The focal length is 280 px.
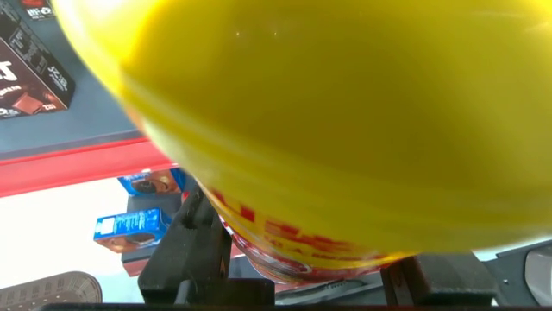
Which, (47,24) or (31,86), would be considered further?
(47,24)

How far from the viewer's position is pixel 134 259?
2.004 ft

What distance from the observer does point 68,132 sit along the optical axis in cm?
27.8

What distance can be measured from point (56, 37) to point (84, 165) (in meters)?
0.200

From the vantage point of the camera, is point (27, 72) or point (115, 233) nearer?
point (27, 72)

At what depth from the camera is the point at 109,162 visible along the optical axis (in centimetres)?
28.4

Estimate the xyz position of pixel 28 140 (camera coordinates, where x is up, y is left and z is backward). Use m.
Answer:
(0.019, 0.242, -0.275)

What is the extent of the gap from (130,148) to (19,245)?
36.92 inches

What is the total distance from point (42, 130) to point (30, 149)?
21mm

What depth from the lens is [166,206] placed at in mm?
654

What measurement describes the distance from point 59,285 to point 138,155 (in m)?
0.133

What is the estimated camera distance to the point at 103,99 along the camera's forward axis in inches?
11.78

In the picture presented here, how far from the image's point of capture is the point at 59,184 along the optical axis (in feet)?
0.946

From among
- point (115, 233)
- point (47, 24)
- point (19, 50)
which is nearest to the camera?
point (19, 50)

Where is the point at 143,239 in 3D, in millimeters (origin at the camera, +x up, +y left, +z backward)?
(-165, 270, -578)

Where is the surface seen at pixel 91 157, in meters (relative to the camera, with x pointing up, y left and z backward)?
(0.002, 0.182, -0.279)

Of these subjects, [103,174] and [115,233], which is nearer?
[103,174]

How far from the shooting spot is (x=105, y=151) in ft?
0.910

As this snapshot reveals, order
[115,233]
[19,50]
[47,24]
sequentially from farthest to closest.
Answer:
[115,233] → [47,24] → [19,50]

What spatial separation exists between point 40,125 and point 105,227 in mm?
330

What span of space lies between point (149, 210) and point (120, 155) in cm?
31.3

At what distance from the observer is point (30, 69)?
9.95 inches

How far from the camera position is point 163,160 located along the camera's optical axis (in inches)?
11.39
